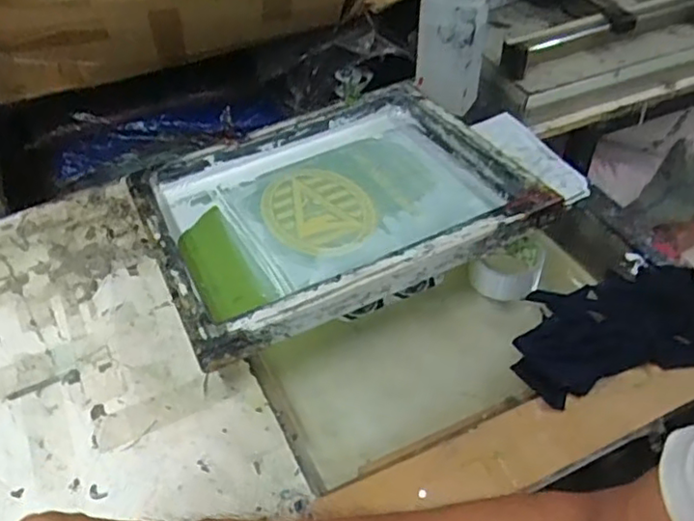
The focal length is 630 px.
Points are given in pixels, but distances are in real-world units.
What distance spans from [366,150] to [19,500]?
0.667m

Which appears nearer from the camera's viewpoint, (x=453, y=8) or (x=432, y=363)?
(x=432, y=363)

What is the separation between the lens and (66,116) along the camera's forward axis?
1.164 m

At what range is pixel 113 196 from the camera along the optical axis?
0.976 metres

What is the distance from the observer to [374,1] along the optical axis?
107.1 centimetres

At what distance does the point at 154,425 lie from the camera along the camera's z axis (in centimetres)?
71.8

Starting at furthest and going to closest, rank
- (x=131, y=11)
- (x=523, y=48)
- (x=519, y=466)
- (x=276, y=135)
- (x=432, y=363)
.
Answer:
(x=523, y=48), (x=276, y=135), (x=131, y=11), (x=432, y=363), (x=519, y=466)

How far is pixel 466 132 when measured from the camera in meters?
0.963

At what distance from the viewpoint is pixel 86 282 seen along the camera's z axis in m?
0.862

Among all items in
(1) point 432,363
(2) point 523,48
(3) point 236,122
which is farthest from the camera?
(3) point 236,122

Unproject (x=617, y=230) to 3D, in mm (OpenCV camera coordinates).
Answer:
(373, -41, 899)

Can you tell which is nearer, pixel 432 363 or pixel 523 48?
pixel 432 363

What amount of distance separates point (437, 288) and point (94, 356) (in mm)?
456

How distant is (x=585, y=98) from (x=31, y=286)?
976 mm

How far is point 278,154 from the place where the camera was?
991 mm

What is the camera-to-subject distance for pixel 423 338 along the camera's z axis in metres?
0.829

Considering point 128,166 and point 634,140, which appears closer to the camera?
point 128,166

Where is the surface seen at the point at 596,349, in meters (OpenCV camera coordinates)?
(0.287, 0.104, 0.744)

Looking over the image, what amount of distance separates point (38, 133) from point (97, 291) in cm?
48.2

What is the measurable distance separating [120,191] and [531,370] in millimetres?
656

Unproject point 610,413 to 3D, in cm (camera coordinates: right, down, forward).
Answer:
(29.1, 17.0, 70.9)

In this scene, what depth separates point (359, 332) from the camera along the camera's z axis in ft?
2.753

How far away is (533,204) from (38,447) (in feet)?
2.152
